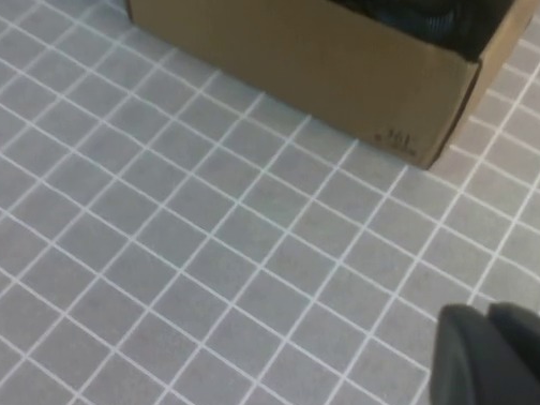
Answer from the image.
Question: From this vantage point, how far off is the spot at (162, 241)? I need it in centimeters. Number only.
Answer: 50.5

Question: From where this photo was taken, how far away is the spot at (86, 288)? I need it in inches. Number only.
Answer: 18.8

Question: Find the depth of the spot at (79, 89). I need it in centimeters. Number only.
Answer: 58.4

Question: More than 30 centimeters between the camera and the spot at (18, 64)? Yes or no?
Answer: yes

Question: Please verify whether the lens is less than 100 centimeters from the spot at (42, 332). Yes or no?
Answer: yes

